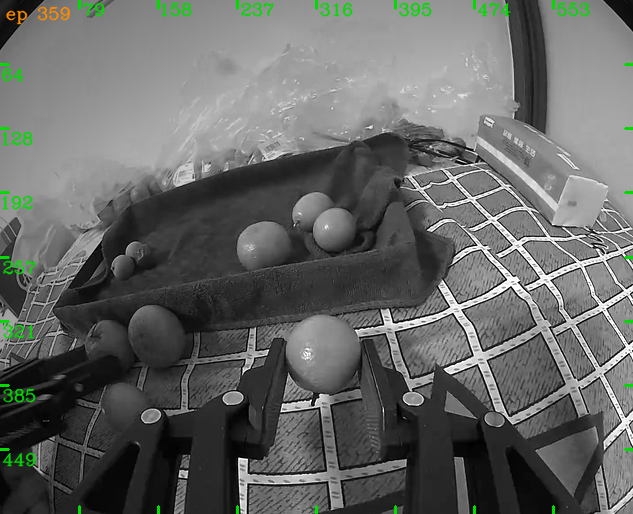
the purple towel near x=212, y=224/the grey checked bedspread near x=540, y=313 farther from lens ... The purple towel.
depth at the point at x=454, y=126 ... 34.7 cm.
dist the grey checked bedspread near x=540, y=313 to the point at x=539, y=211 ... 13.8 cm.
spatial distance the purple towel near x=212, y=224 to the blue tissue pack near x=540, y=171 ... 34.0 cm.
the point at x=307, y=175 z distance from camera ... 31.2 cm.
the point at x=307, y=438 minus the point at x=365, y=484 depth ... 2.3 cm.
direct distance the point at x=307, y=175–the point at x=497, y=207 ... 20.8 cm.
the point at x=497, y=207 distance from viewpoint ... 20.8 cm.
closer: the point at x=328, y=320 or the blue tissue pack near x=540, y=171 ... The point at x=328, y=320.
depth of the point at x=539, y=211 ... 19.3 cm.
